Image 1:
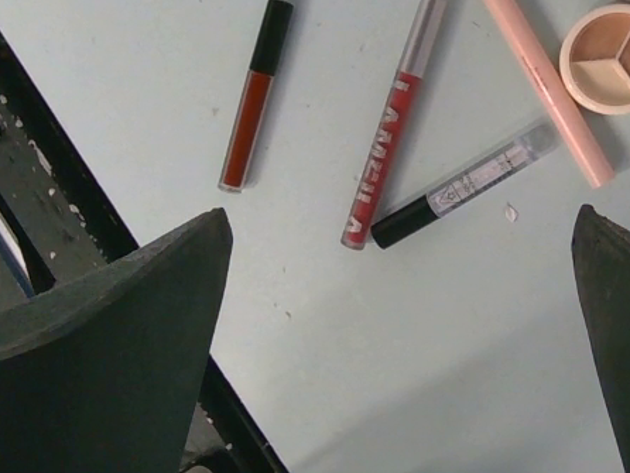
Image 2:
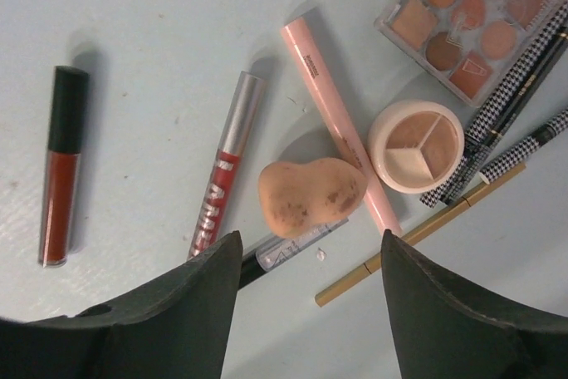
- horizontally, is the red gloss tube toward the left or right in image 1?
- Right.
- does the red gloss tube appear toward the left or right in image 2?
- Left.
